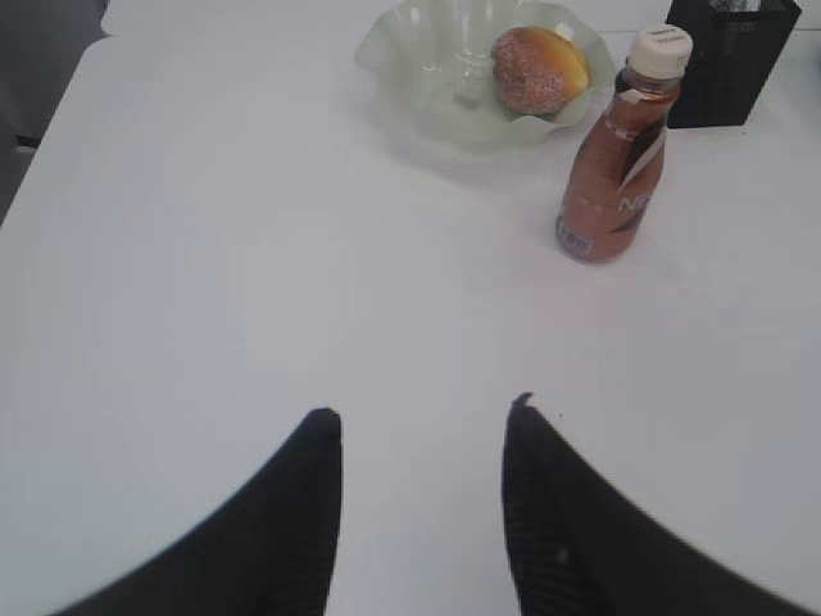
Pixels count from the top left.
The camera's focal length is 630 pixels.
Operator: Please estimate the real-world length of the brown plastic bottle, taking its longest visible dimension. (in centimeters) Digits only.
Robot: 16.2
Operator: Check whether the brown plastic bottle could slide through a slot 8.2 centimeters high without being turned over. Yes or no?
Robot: no
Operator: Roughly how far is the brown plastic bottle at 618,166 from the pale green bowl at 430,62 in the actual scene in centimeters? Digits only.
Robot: 27.4
